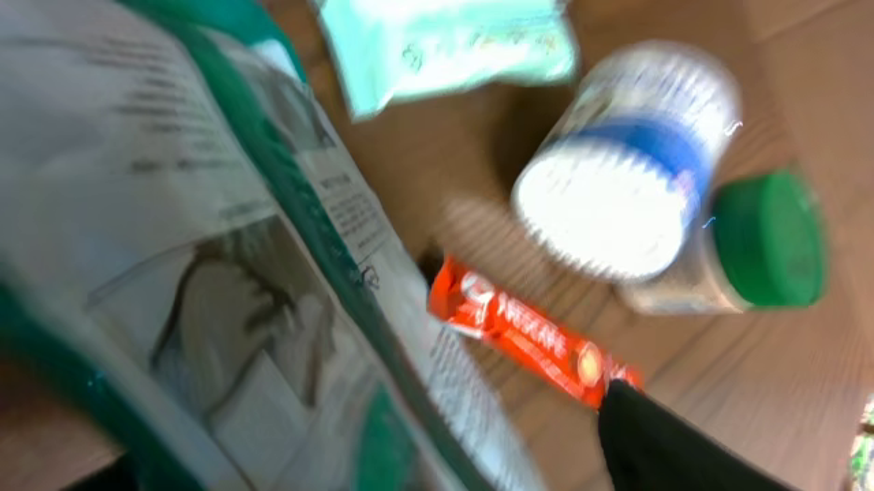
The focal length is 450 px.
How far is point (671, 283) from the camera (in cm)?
22.8
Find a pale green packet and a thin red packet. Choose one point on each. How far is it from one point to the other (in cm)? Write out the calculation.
Pale green packet: pixel (417, 49), depth ≈ 17.9 cm
Thin red packet: pixel (474, 306), depth ≈ 18.9 cm
Gap across the image ≈ 10.8 cm
Depth gap = 18.9 − 17.9 = 1.0 cm
Straight-line distance = √(gap across the image² + depth gap²) = √(10.8² + 1.0²) = 10.8 cm
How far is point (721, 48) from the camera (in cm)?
39.3
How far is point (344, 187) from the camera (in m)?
0.167
